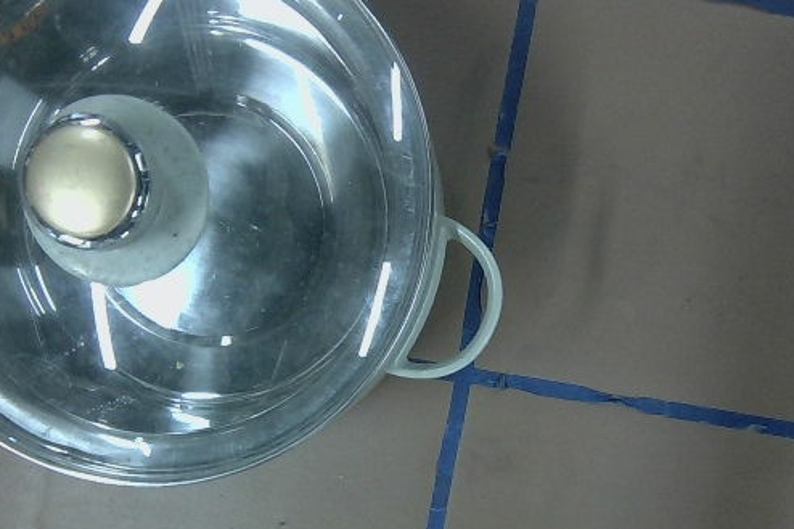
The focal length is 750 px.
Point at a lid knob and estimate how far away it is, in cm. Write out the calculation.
Position in the image: (82, 184)
Edge pixels: (45, 134), (118, 226)
Span in the image = sqrt((118 - 45)^2 + (226 - 134)^2) = 117 px
True span ≈ 3.9 cm
Distance = focal length * true span / span in the image = 750 * 3.9 / 117 = 25.0 cm
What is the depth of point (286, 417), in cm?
32.3
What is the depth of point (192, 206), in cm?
26.9
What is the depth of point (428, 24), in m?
0.42
